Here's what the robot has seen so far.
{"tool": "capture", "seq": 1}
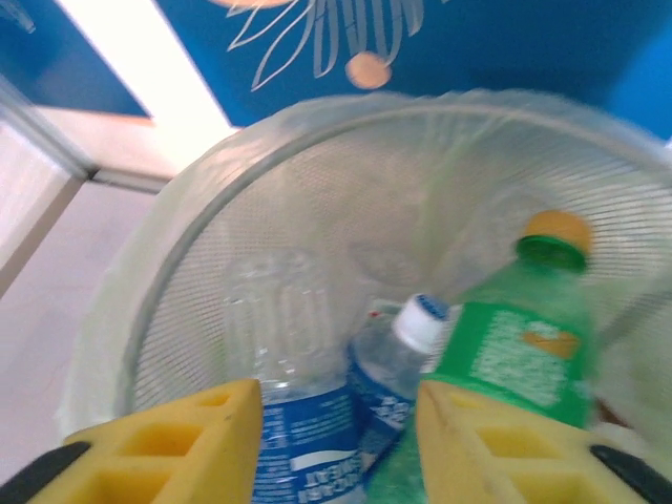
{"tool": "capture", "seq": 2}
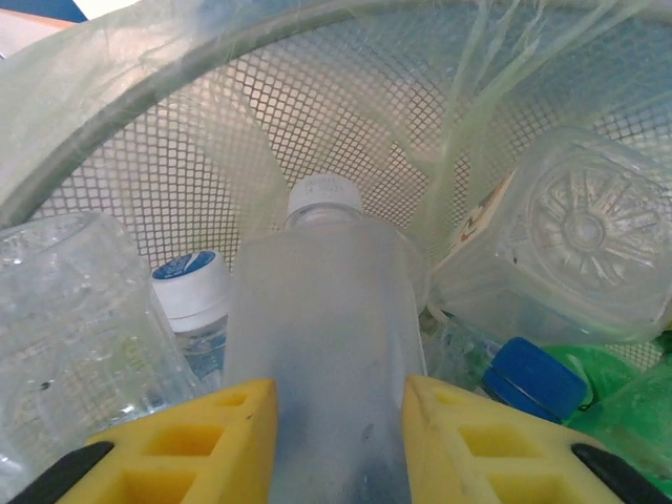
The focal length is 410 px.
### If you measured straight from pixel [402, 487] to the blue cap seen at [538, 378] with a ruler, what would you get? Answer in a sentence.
The distance separating pixel [402, 487] and the blue cap seen at [538, 378] is roughly 2.6 in.

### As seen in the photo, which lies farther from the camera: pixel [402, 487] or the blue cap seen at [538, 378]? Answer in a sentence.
Of pixel [402, 487] and the blue cap seen at [538, 378], the one farther from the camera is the blue cap seen at [538, 378].

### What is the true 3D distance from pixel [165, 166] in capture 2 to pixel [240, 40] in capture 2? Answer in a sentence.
The straight-line distance between pixel [165, 166] in capture 2 and pixel [240, 40] in capture 2 is 1.9 in.

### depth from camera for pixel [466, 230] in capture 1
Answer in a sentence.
Measured from the camera, pixel [466, 230] in capture 1 is 10.7 in away.

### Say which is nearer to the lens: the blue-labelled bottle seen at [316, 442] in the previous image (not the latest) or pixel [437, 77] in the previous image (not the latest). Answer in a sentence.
Weighing the blue-labelled bottle seen at [316, 442] in the previous image (not the latest) against pixel [437, 77] in the previous image (not the latest) for camera distance, the nearer is the blue-labelled bottle seen at [316, 442] in the previous image (not the latest).

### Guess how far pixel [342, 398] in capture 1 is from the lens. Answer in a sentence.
The range from the camera to pixel [342, 398] in capture 1 is 8.0 in.

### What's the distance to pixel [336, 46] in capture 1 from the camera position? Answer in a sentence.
The camera's distance to pixel [336, 46] in capture 1 comes out to 13.0 in.

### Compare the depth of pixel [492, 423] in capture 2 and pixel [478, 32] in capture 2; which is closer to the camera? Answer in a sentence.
Pixel [492, 423] in capture 2 and pixel [478, 32] in capture 2 differ in depth, and the closer of them is pixel [492, 423] in capture 2.

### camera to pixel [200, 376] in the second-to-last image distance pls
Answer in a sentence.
Pixel [200, 376] in the second-to-last image appears at a camera distance of 8.7 in.

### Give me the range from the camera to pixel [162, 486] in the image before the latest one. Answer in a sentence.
Measured from the camera, pixel [162, 486] in the image before the latest one is 2.3 in away.

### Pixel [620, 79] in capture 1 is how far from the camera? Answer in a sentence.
Relative to the camera, pixel [620, 79] in capture 1 sits at a depth of 10.6 in.

